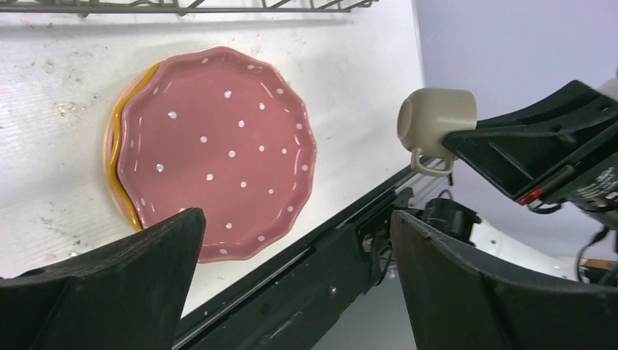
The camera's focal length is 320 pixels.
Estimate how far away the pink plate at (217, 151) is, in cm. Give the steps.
True span ≈ 19.4 cm
Edge pixels: (132, 98), (302, 206)
Span in pixels = √((302 - 132)² + (206 - 98)²) = 201 px
Distance = focal length · true span / span in pixels = 320 · 19.4 / 201 = 30.9 cm
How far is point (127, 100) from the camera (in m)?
0.238
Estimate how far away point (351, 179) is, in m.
0.524
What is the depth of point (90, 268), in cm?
7.7
